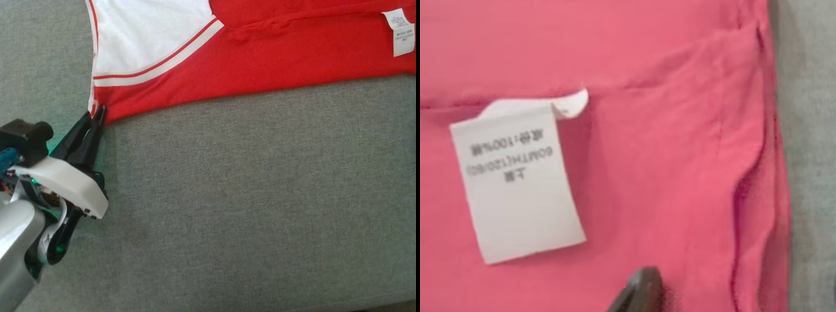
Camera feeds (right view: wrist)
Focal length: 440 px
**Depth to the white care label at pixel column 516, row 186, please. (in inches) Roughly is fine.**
Roughly 4 inches.

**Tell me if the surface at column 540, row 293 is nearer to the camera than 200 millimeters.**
Yep

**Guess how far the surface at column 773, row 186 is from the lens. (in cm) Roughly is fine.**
The depth is 10 centimeters.

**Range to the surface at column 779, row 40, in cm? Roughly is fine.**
Its depth is about 17 centimeters.

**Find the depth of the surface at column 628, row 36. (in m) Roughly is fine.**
Around 0.18 meters.

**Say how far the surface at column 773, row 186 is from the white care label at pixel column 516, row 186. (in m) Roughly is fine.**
0.06 meters

